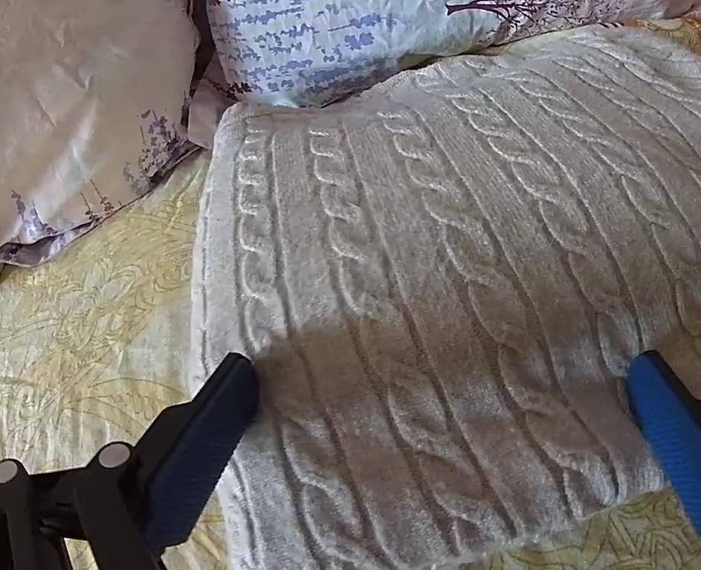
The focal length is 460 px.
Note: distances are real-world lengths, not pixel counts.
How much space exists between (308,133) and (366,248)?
0.08 m

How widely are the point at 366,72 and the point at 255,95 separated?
7.8 centimetres

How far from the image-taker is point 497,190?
0.13 m

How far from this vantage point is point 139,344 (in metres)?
0.20

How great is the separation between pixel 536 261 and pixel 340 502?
0.254ft

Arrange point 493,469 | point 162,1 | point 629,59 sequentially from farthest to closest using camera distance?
point 162,1, point 629,59, point 493,469

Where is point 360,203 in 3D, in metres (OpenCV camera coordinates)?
(0.003, -0.026, 0.142)

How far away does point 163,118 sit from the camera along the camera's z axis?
266 millimetres

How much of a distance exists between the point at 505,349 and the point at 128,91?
257mm

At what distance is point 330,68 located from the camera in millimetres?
268

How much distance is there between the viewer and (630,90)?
0.488ft

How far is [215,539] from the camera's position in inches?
5.25

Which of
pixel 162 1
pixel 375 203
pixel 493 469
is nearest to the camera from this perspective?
pixel 493 469

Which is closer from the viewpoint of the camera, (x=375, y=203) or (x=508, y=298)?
(x=508, y=298)

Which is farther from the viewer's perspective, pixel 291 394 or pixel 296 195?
pixel 296 195

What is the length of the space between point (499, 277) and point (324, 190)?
0.07 meters

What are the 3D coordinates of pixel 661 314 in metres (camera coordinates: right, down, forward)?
(0.080, 0.010, 0.099)

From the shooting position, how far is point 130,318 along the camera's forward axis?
0.703 feet

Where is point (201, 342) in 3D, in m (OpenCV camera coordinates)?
(-0.044, 0.017, 0.129)

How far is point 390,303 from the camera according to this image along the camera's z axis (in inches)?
4.64

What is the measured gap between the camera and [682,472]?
64mm

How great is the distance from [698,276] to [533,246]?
0.05 metres

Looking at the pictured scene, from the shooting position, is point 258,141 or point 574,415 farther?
point 258,141
